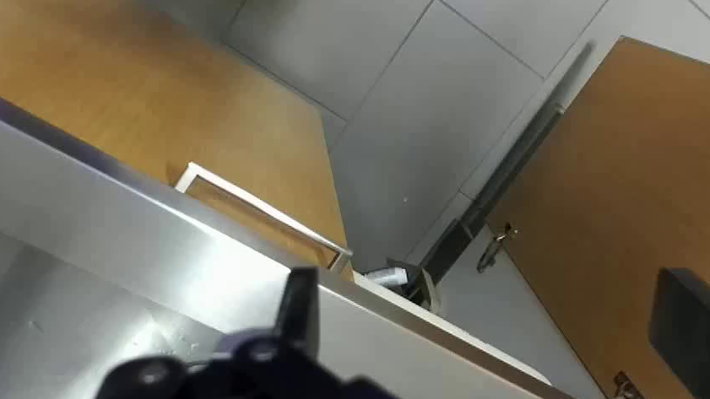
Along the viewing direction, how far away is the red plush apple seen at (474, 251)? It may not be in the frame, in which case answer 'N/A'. N/A
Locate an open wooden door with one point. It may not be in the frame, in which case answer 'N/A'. (707, 195)
